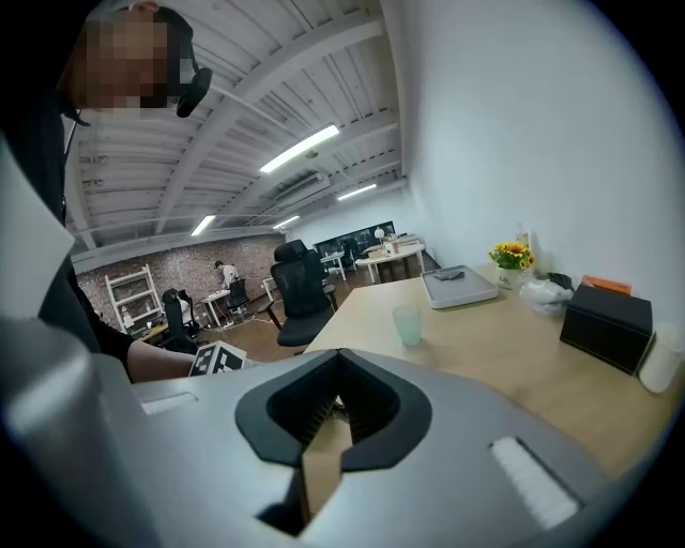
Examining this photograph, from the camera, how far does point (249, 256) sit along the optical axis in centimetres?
480.7

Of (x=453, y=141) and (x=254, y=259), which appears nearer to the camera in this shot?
(x=453, y=141)

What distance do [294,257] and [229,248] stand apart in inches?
160.51

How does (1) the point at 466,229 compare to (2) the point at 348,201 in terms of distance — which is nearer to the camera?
(1) the point at 466,229

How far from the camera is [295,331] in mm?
1267

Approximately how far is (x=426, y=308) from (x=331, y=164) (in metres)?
3.640

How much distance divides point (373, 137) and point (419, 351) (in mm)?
3654

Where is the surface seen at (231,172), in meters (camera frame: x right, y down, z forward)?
(-2.081, -1.864, 2.381)

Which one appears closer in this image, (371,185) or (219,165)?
(219,165)

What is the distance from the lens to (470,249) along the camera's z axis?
1275 millimetres

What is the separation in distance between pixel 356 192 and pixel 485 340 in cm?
458.3

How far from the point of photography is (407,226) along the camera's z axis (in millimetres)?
4240

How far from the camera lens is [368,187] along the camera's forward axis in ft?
13.433

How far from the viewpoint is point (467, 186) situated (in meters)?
0.999

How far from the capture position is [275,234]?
5.281m

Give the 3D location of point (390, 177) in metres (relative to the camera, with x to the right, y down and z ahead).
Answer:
(1.344, -2.749, 4.163)

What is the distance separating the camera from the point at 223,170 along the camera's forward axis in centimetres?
220.0

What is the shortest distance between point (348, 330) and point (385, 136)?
3699 millimetres

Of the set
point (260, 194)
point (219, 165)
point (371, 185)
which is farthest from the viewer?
point (371, 185)

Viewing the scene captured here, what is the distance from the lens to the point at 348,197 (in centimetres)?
434.5

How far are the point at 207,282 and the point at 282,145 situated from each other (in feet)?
12.765

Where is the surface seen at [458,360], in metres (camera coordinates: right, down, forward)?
(0.258, 0.197, 0.292)

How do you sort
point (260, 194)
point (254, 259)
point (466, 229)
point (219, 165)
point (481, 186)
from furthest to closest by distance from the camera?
point (254, 259) → point (260, 194) → point (219, 165) → point (466, 229) → point (481, 186)
